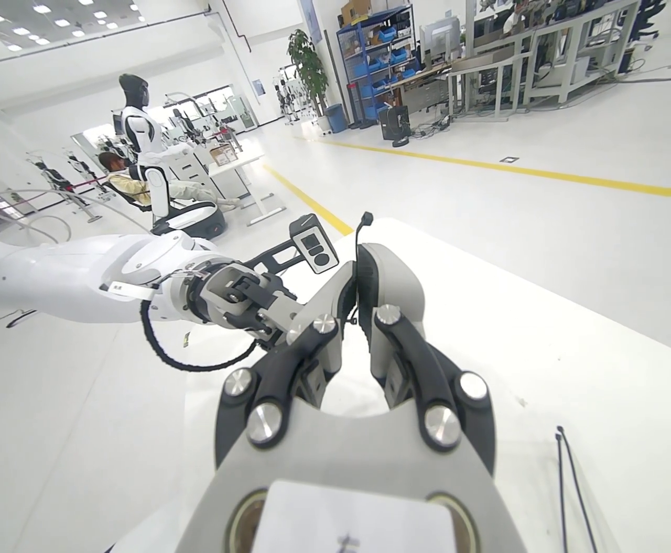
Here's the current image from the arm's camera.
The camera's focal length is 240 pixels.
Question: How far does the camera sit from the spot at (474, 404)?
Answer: 0.06 m

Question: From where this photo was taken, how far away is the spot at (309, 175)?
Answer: 3.46 m

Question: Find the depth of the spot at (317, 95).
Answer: 4.79 m

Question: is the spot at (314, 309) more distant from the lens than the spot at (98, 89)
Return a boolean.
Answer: false

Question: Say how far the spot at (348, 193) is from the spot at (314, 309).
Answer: 2.64 m

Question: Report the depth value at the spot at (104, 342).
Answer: 1.77 m

